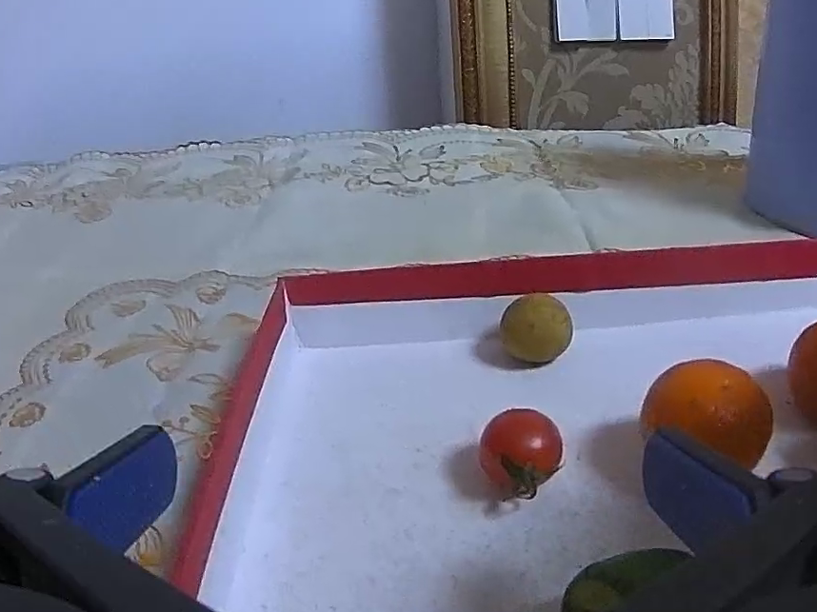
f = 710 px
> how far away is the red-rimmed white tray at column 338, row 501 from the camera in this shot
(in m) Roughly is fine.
About 0.22 m from the camera.
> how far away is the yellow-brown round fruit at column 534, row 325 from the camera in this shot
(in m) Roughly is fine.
About 0.28 m from the camera.
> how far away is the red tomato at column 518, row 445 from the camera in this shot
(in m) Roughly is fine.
About 0.21 m from the camera.
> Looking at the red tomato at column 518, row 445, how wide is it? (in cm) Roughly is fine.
3 cm or so.
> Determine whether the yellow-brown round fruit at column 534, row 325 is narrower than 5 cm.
yep
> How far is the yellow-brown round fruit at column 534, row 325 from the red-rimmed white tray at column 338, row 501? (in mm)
That's roughly 106 mm.
